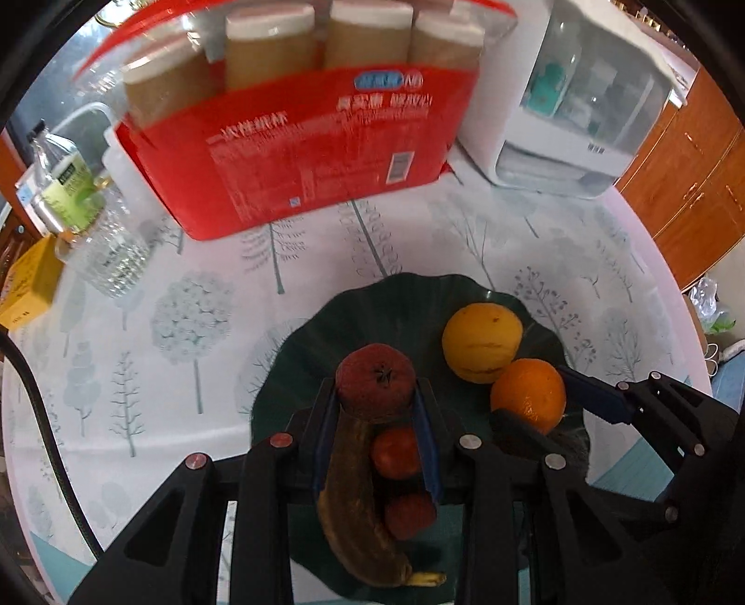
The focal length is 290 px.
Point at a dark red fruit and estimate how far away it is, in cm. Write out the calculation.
Location: (376, 379)
Opposite edges: (340, 398), (413, 368)
Size in pixels = √((413 - 340)² + (398 - 368)²) = 79 px
True size ≈ 3.1 cm
Distance from the camera = focal length × true size / size in pixels = 290 × 3.1 / 79 = 11.4 cm
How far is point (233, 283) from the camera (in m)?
0.22
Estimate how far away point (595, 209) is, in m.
0.31
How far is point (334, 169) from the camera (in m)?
0.21
